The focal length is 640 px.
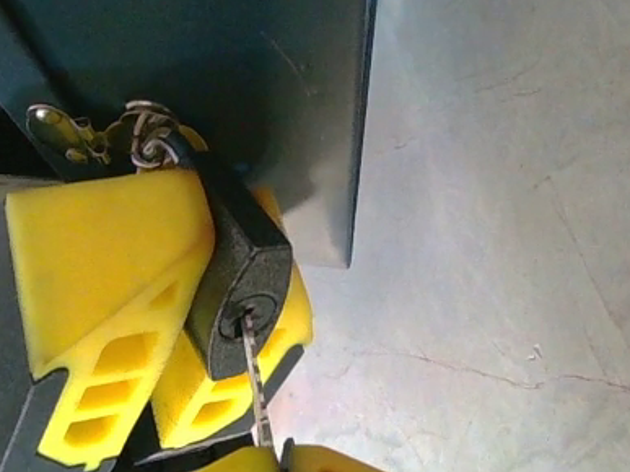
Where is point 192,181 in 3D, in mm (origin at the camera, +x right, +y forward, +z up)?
(-21, 108, 9)

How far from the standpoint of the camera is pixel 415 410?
0.820 ft

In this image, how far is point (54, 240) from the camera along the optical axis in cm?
10.5

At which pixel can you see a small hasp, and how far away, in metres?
(145, 142), 0.121 metres

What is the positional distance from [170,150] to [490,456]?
0.148 m

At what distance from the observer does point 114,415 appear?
0.394 ft

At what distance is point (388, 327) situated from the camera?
0.872 ft

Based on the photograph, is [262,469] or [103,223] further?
[103,223]

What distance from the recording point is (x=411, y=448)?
0.836ft

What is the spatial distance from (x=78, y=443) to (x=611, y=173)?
0.132m

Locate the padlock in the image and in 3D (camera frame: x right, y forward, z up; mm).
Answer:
[248,277], at (-11, 102, -7)

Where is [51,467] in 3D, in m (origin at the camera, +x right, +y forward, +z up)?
(-0.051, 0.120, -0.045)

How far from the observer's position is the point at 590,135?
159 millimetres

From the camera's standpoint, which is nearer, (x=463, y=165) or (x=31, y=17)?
(x=31, y=17)

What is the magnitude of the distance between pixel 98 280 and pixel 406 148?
0.162 m

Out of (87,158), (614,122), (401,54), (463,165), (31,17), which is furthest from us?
(401,54)

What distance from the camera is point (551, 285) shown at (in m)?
0.175

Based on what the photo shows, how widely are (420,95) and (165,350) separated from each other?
0.151 meters

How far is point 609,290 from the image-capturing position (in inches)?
6.18

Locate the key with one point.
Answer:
(256, 394)
